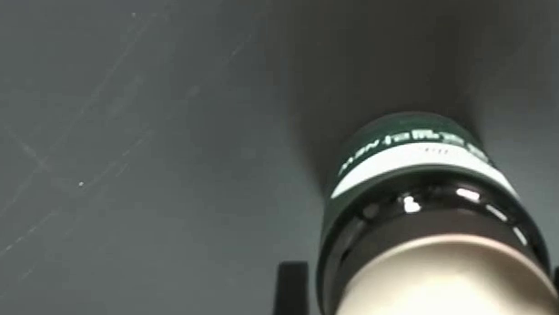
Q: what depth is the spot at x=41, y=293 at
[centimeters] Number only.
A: 28.9
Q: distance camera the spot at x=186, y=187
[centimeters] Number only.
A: 26.9
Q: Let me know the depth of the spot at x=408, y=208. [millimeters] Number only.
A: 162
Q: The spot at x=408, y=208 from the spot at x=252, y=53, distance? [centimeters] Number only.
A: 11.0
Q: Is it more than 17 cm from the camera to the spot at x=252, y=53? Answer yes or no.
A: yes
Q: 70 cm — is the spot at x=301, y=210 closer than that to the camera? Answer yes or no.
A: yes
